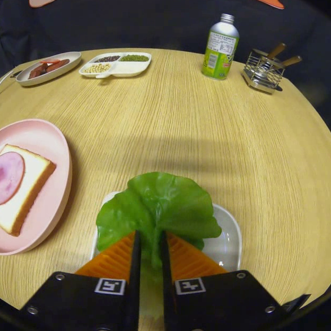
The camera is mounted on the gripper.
the green leafy lettuce at 160,205–the pink plate at 41,210 distance: 13.0cm
measured depth of pixel 131,107: 25.6cm
viewer distance to pixel 32,257: 12.3cm
dist the round wooden table at 258,147 to pixel 131,107: 20.4cm
pixel 294,139 z-depth: 23.8cm
